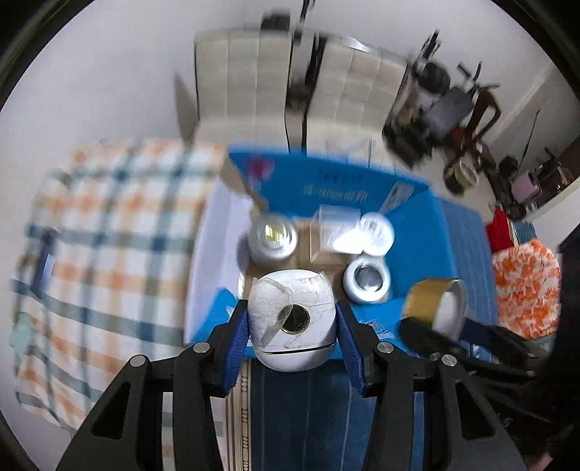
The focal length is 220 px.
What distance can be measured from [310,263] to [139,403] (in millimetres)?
325

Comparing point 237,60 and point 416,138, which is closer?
point 237,60

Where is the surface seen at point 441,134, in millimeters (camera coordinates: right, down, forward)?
(1184, -883, 1298)

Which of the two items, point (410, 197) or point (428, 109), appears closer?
point (410, 197)

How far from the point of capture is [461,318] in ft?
0.46

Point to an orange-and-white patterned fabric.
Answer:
[522,290]

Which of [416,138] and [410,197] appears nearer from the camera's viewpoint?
[410,197]

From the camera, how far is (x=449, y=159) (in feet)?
5.85

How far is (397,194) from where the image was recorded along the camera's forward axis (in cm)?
33.5

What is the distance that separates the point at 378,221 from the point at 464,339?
0.24 m

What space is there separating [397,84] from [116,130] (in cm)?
115.6

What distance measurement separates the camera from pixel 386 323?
0.938 ft

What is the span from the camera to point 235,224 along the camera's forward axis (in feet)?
1.05

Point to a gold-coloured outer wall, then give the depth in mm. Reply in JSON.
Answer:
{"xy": [435, 304], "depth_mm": 121}

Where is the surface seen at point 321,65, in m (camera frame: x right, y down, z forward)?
(0.124, -0.753, 0.691)

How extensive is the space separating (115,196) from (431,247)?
23.14 inches

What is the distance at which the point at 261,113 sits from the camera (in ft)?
2.92

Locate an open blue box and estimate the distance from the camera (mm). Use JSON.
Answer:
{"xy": [428, 232], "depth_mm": 312}

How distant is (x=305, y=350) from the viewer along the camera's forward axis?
0.316 feet

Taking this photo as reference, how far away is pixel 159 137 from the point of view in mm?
806
